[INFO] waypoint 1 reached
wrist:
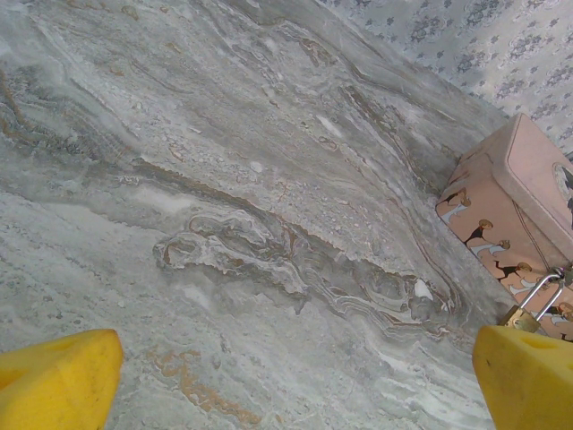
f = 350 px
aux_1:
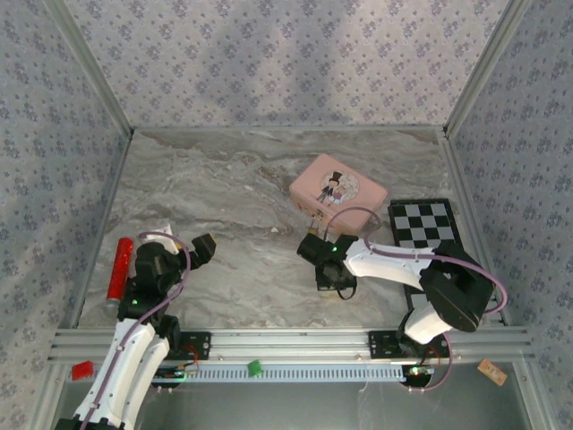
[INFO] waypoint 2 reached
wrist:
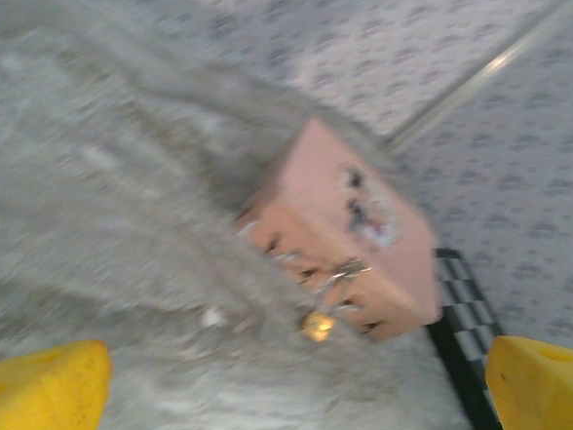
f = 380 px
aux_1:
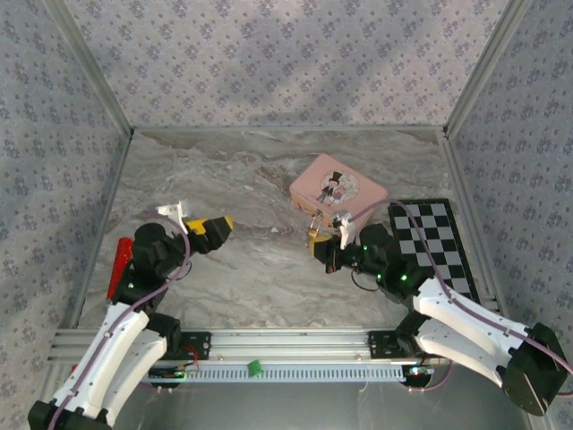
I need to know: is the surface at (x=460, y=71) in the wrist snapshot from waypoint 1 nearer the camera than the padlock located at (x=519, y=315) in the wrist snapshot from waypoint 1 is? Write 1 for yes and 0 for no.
0
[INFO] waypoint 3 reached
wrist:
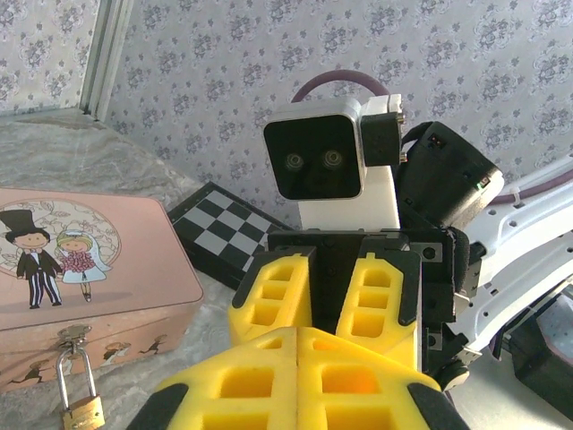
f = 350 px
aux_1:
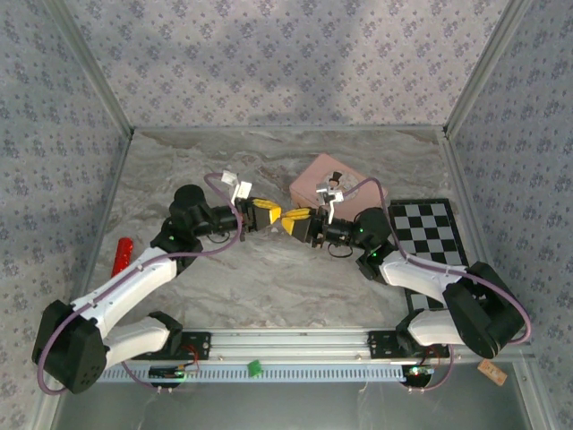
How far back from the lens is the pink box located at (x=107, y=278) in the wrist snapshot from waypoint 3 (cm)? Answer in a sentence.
The pink box located at (x=107, y=278) in the wrist snapshot from waypoint 3 sits 32.8 cm from the camera.
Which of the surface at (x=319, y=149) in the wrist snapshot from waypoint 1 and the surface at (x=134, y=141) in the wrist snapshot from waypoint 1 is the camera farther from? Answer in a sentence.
Of the surface at (x=319, y=149) in the wrist snapshot from waypoint 1 and the surface at (x=134, y=141) in the wrist snapshot from waypoint 1, the camera is farther from the surface at (x=319, y=149) in the wrist snapshot from waypoint 1.
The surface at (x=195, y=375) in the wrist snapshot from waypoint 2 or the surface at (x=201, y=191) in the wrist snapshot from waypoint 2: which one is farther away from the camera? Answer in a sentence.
Of the pair the surface at (x=195, y=375) in the wrist snapshot from waypoint 2 and the surface at (x=201, y=191) in the wrist snapshot from waypoint 2, the one farther out is the surface at (x=201, y=191) in the wrist snapshot from waypoint 2.
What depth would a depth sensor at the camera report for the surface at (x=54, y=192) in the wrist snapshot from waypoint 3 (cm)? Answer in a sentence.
By my estimate, the surface at (x=54, y=192) in the wrist snapshot from waypoint 3 is 38.0 cm from the camera.
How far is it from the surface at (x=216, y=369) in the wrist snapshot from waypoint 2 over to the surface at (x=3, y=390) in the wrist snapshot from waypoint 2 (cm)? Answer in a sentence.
From the surface at (x=216, y=369) in the wrist snapshot from waypoint 2 to the surface at (x=3, y=390) in the wrist snapshot from waypoint 2 it is 25.9 cm.
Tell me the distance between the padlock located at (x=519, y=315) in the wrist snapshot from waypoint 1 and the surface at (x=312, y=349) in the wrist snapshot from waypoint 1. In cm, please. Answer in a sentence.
Taking depth into account, the padlock located at (x=519, y=315) in the wrist snapshot from waypoint 1 and the surface at (x=312, y=349) in the wrist snapshot from waypoint 1 are 22.8 cm apart.
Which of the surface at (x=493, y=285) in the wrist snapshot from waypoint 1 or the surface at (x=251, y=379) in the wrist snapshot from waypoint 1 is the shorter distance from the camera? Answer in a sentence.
Comparing the surface at (x=493, y=285) in the wrist snapshot from waypoint 1 and the surface at (x=251, y=379) in the wrist snapshot from waypoint 1, the smaller distance from the camera belongs to the surface at (x=251, y=379) in the wrist snapshot from waypoint 1.
